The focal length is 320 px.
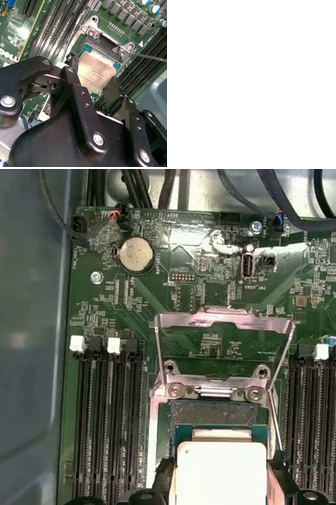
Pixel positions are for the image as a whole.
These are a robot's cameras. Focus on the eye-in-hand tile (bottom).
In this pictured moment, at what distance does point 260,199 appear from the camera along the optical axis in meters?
0.206

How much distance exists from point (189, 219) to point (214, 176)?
40 millimetres

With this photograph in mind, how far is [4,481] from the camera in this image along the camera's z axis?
0.151 metres

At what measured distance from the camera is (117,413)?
0.195 metres

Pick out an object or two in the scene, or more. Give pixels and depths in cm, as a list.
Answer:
- open socket (214, 413): 18.1 cm
- cpu (219, 473): 14.8 cm

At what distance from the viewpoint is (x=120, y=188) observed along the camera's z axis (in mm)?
217

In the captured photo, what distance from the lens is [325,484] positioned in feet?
0.595

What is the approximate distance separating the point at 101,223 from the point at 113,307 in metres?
0.048

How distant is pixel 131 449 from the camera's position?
7.64 inches

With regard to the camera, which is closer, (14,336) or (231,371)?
(14,336)

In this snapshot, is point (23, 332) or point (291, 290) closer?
point (23, 332)

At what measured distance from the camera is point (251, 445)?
0.481 ft

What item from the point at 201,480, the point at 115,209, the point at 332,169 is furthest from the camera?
the point at 332,169

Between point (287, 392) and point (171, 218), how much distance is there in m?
0.127

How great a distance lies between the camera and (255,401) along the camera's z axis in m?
0.184

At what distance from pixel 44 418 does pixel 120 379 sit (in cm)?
4.6

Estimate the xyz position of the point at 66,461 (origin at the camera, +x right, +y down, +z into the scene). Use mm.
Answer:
(-60, 74, 198)

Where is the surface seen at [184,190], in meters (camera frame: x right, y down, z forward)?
(0.011, -0.096, 0.211)
